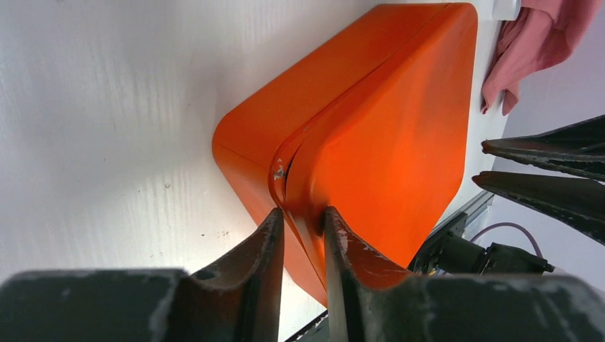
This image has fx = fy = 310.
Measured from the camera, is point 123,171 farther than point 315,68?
No.

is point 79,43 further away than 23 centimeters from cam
No.

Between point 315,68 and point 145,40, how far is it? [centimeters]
8.6

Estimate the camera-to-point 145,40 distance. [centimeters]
13.0

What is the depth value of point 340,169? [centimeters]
13.9

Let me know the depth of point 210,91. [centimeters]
15.7

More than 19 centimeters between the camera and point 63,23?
No.

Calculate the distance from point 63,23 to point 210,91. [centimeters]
6.2

